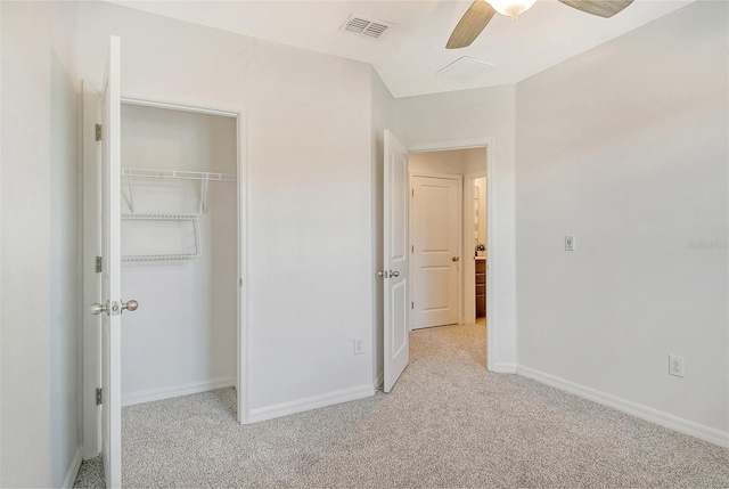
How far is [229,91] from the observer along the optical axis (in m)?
2.23

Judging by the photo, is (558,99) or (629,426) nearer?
(629,426)

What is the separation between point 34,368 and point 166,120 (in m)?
1.93

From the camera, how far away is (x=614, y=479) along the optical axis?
174cm

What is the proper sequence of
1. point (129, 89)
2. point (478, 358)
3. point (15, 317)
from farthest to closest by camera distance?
point (478, 358)
point (129, 89)
point (15, 317)

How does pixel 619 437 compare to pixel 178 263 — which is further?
pixel 178 263

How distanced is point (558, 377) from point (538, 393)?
0.85 ft

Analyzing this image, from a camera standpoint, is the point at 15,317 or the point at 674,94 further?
the point at 674,94

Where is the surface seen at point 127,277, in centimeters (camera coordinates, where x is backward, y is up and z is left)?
(-252, -23, 166)

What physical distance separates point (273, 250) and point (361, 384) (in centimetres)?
118

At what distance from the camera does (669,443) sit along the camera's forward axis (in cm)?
203

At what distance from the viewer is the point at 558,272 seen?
2.81 m

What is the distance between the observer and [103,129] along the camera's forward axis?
1675 millimetres

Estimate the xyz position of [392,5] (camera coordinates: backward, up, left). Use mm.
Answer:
(-2027, 1341, -157)

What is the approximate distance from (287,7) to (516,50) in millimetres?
1592

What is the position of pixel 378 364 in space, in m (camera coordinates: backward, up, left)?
(-2.87, -0.95, -0.11)

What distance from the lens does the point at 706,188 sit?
6.73 feet

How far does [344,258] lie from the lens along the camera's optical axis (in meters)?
2.60

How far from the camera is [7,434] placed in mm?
1063

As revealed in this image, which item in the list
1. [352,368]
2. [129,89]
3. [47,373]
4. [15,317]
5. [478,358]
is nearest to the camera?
[15,317]

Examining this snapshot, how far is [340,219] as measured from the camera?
258 cm

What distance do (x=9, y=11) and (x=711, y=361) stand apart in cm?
347

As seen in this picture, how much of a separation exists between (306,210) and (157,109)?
134 cm
